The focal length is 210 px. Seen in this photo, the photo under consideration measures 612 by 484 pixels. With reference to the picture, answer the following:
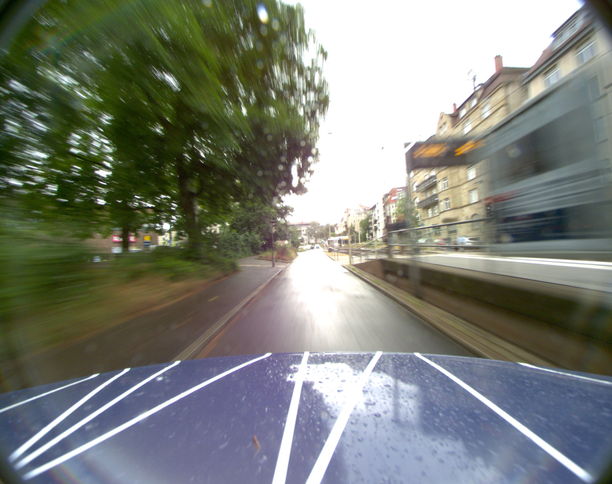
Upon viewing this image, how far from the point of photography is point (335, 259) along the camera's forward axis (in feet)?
61.6

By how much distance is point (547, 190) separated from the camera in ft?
7.73

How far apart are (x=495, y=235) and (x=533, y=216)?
0.55 meters

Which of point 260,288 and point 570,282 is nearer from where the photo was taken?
point 570,282

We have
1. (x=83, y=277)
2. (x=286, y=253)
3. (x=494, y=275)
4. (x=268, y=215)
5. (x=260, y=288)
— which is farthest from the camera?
(x=268, y=215)

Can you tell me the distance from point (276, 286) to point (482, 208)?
23.3 feet

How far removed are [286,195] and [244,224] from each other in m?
18.9

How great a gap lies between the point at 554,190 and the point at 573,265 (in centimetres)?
81

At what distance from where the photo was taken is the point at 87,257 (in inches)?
163

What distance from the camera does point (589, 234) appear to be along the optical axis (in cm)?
202

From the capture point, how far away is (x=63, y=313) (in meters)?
3.90

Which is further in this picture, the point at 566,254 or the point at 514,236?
the point at 514,236

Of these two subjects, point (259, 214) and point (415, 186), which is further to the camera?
point (415, 186)

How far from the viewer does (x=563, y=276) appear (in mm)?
3252

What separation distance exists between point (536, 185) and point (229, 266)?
1087 cm

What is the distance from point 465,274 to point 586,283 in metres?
1.39

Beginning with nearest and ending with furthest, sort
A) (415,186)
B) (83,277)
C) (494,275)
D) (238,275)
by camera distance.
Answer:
(494,275) → (83,277) → (238,275) → (415,186)

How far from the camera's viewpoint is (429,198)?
129 ft

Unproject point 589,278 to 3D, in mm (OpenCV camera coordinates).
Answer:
(3900, 476, 2970)

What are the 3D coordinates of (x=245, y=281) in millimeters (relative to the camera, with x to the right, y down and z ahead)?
(-2770, 1644, 9677)

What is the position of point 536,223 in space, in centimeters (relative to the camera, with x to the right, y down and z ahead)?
(267, -24, 250)

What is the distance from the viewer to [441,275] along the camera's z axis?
4.10m

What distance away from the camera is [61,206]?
1496cm
